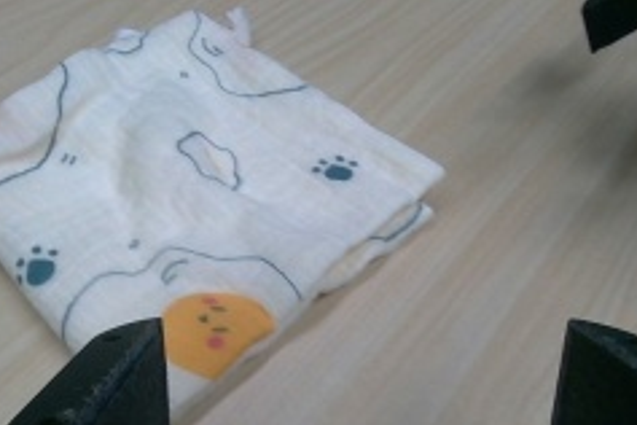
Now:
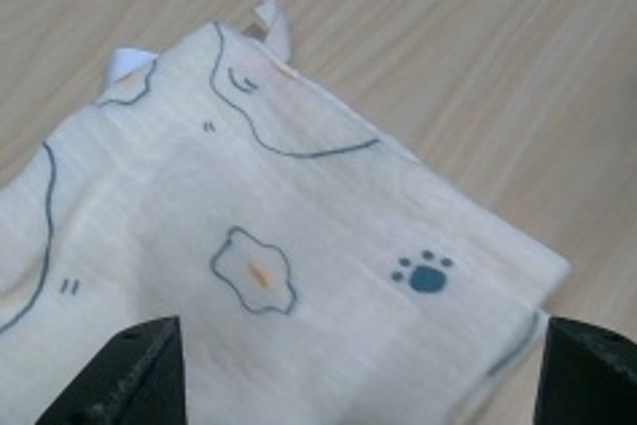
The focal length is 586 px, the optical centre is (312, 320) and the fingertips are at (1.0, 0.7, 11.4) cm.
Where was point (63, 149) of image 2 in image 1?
[74, 68]
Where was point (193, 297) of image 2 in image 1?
[162, 163]
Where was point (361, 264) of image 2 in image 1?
[290, 162]
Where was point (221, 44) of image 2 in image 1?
[198, 23]
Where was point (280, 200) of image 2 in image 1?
[234, 122]
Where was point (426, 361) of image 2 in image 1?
[334, 221]
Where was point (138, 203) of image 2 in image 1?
[127, 109]
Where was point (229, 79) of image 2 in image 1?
[202, 45]
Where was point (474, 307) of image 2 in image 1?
[372, 191]
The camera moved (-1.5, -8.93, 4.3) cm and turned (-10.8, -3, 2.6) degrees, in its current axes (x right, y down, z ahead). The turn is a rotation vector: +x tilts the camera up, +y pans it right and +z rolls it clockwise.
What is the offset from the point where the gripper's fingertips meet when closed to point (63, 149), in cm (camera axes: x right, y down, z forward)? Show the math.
Match in image 1: (74, 68)
Lens distortion: small
Without the rotation = (74, 68) rotated by (10.8, 3, -2.6) degrees = (72, -57)
Shift in y = -57 - 149 = -206 px
Pixels from centre = -57 - 320 = -377 px
Depth = (focal length * move down - pixels from centre * move ahead) / shift = (586 * (-8.93) - (-377) * 4.3) / (-206) = (-5232.98 - (-1621.1)) / (-206) = -3611.88 / (-206) = 17.5 cm
Right of the camera = (x - centre x) * depth / focal length = (63 - 312) * 17.5 / 586 = -7.4 cm
Down from the camera = (y - centre y) * depth / focal length = (149 - 320) * 17.5 / 586 = -5.1 cm
Offset = (right, down, depth) - fingertips = (-7.4, -5.1, 17.5) - (1.0, 0.7, 11.4) = (-8.4, -5.8, 6.1) cm
Between the fingers? no
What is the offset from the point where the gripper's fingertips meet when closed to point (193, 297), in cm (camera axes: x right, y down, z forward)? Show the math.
Match in image 1: (162, 163)
Lens distortion: small
Without the rotation = (162, 163) rotated by (10.8, 3, -2.6) degrees = (175, 47)
Shift in y = 47 - 297 = -250 px
Pixels from centre = 47 - 320 = -273 px
Depth = (focal length * move down - pixels from centre * move ahead) / shift = (586 * (-8.93) - (-273) * 4.3) / (-250) = (-5232.98 - (-1173.9)) / (-250) = -4059.08 / (-250) = 16.2 cm
Right of the camera = (x - centre x) * depth / focal length = (193 - 312) * 16.2 / 586 = -3.3 cm
Down from the camera = (y - centre y) * depth / focal length = (297 - 320) * 16.2 / 586 = -0.6 cm
Offset = (right, down, depth) - fingertips = (-3.3, -0.6, 16.2) - (1.0, 0.7, 11.4) = (-4.3, -1.3, 4.8) cm
Between the fingers? no
